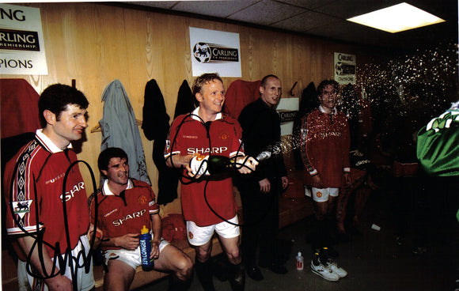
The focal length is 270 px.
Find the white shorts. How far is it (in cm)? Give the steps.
Position in the image: (129, 255)
Endpoints: (104, 258), (168, 243)
Apparent size = sqrt((168 - 104)**2 + (258 - 243)**2) = 66 px
Real size ~ 48.1 cm
Depth = focal length * real size / apparent size = 270 * 48.1 / 66 = 196.8 cm
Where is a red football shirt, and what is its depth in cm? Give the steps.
Position in the image: (45, 194)
Endpoints: (37, 131), (59, 253)
Apparent size = sqrt((59 - 37)**2 + (253 - 131)**2) = 124 px
Real size ~ 69.1 cm
Depth = focal length * real size / apparent size = 270 * 69.1 / 124 = 150.5 cm
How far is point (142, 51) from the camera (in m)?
2.57
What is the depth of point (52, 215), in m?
1.53
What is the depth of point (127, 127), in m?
2.45
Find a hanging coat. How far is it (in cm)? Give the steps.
Position in the image: (159, 136)
Endpoints: (149, 81), (168, 201)
Apparent size = sqrt((168 - 149)**2 + (201 - 81)**2) = 121 px
Real size ~ 117.3 cm
Depth = focal length * real size / apparent size = 270 * 117.3 / 121 = 261.7 cm
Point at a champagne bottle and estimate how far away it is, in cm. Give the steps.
Position in the image: (212, 164)
Endpoints: (190, 165), (235, 164)
Apparent size = sqrt((235 - 190)**2 + (165 - 164)**2) = 45 px
Real size ~ 27.8 cm
Depth = focal length * real size / apparent size = 270 * 27.8 / 45 = 166.8 cm
